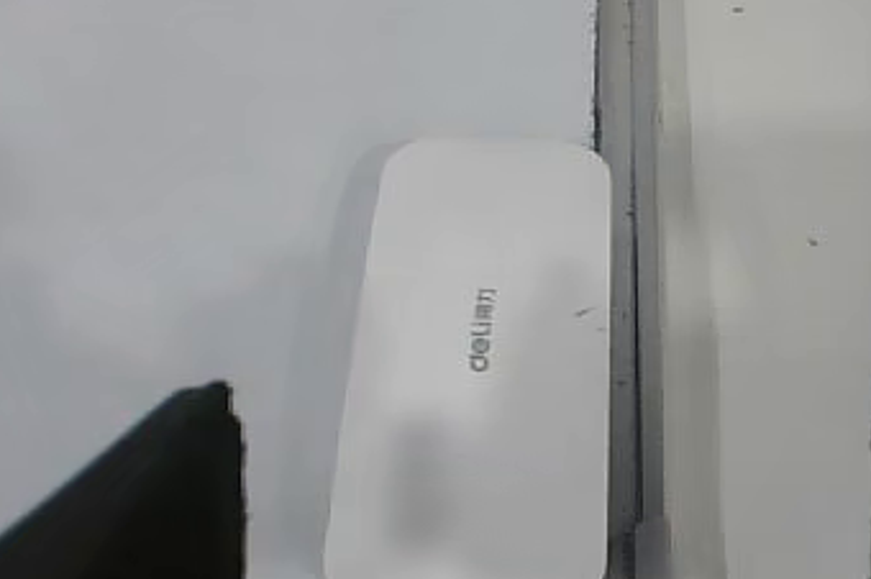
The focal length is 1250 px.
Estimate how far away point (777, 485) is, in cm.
31.5
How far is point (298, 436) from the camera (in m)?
0.316
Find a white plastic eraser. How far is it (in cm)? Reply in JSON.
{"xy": [467, 526], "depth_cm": 26.9}
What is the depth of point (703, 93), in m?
0.390
